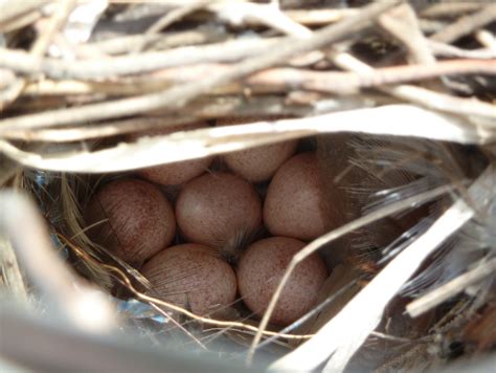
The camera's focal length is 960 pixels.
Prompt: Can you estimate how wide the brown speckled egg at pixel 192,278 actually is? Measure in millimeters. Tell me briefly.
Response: My estimate is 11 millimetres.

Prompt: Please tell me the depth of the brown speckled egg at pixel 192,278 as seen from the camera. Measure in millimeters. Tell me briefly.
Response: 161 millimetres or so.

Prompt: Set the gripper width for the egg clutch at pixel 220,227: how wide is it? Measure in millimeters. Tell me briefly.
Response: It measures about 41 millimetres.

